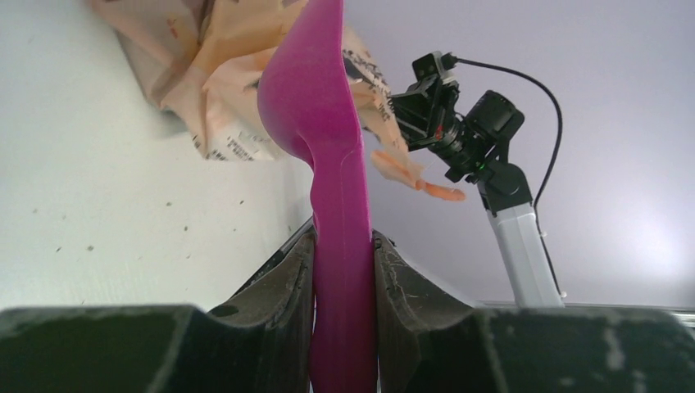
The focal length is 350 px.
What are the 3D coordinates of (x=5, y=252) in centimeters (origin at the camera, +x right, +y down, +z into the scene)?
(-16.7, 2.7, 17.0)

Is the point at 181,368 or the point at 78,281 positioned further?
the point at 78,281

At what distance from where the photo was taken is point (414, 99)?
454 mm

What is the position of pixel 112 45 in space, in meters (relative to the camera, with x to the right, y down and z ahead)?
(-0.158, -0.102, 0.233)

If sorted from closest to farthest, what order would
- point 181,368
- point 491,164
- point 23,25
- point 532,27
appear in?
point 181,368 < point 23,25 < point 491,164 < point 532,27

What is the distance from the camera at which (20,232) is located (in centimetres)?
17.7

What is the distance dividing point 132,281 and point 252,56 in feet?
0.587

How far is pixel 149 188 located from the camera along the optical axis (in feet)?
0.865

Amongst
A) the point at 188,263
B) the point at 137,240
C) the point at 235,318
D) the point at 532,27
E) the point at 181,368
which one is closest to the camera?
the point at 181,368

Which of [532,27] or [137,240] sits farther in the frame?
[532,27]

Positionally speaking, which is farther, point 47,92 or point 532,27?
point 532,27

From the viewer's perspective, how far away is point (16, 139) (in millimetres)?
176

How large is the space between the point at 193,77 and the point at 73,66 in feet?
0.226

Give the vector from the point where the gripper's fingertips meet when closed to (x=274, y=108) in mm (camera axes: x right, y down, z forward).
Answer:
(-30, -56, 1)

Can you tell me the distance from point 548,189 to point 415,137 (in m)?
0.502

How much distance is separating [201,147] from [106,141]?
6.3 cm

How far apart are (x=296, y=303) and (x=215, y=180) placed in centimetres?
30.1

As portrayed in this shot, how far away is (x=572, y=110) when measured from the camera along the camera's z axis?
2.421 ft

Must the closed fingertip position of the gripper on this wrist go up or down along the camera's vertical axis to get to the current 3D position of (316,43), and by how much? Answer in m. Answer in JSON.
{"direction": "up", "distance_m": 0.085}

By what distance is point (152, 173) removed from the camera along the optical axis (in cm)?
26.8

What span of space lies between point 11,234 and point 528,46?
837mm

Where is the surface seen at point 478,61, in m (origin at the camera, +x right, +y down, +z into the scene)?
(0.274, -0.290, 0.746)

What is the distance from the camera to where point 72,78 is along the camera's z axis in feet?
0.674

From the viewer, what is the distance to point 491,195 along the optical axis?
49.5 cm

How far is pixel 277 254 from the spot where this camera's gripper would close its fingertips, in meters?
0.369

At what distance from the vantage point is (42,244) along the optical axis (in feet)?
0.612

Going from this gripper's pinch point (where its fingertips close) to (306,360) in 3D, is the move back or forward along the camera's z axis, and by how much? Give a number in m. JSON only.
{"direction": "back", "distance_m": 0.052}
